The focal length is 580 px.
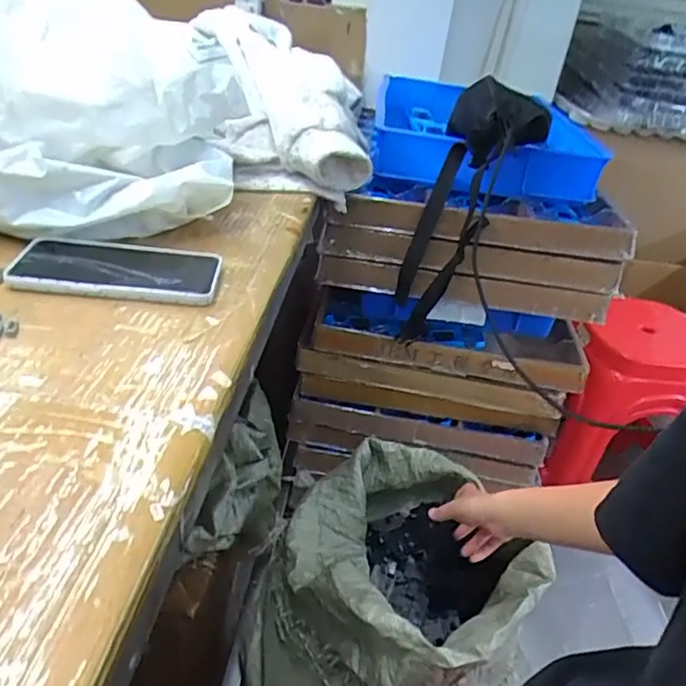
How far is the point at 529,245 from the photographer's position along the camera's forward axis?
2.813 ft

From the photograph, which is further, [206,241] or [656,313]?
[656,313]

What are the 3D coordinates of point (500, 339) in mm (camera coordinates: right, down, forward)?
(272, -6, 993)

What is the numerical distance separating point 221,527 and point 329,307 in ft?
1.474

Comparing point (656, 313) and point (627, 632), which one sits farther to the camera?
point (656, 313)

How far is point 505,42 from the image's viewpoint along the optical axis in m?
1.485

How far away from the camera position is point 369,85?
135.1cm

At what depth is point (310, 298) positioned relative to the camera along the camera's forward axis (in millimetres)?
1005

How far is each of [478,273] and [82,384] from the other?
0.615 metres

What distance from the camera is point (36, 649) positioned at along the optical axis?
24.2 centimetres

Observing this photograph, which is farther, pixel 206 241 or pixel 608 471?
pixel 608 471

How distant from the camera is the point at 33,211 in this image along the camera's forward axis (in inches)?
20.19

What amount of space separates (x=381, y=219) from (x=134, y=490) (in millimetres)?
650

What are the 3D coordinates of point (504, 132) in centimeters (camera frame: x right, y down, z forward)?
(22.2, -28.9, 79.0)

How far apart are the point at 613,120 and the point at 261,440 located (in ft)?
4.475

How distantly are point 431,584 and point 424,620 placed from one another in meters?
0.043

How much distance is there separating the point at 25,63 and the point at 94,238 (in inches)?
10.84

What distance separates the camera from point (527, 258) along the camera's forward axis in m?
0.862

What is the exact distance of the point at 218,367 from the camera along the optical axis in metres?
0.419

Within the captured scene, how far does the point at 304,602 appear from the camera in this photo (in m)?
0.693

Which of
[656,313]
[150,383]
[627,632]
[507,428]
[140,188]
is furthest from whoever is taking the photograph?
[656,313]

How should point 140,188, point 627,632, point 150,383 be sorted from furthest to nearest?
point 627,632
point 140,188
point 150,383

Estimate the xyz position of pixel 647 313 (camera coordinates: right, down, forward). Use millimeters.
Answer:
(668, -64, 1260)
